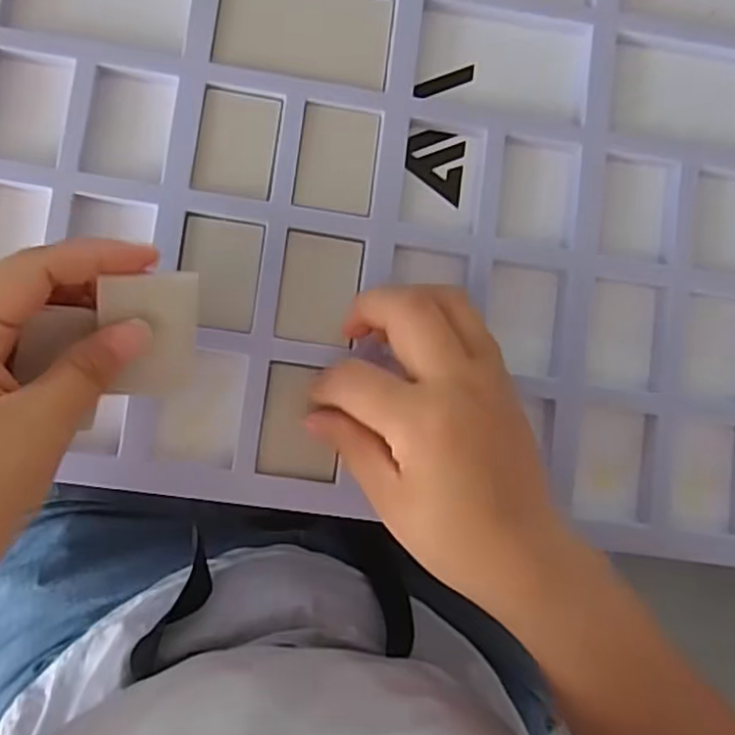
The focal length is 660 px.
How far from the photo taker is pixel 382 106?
327 mm

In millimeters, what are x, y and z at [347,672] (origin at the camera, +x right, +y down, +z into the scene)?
(-12, 139, 315)

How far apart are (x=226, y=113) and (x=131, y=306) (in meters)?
0.13

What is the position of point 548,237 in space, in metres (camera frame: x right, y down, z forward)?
(0.090, -0.068, 0.348)

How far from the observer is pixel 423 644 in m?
0.39

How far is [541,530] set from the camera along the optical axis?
0.901ft

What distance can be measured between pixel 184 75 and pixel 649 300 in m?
0.26

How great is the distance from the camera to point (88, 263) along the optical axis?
22.2 centimetres

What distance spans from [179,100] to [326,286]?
0.12 metres

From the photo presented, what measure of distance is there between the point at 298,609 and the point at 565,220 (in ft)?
0.81

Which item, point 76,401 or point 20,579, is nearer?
point 76,401

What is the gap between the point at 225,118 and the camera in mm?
310

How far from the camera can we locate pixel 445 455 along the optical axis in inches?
10.05

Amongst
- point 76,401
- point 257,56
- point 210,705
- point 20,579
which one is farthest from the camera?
point 20,579

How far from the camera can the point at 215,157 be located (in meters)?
0.31

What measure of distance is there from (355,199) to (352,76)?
6.5cm

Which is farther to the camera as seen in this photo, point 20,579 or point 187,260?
point 20,579

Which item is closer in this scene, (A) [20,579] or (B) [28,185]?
(B) [28,185]

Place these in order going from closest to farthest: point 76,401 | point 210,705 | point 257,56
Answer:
point 76,401, point 210,705, point 257,56

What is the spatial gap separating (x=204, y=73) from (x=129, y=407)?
167 mm

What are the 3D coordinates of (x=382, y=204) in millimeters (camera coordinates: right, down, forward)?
(6, -82, 325)

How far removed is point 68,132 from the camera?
0.29 metres

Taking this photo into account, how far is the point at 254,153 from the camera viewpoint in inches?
12.32
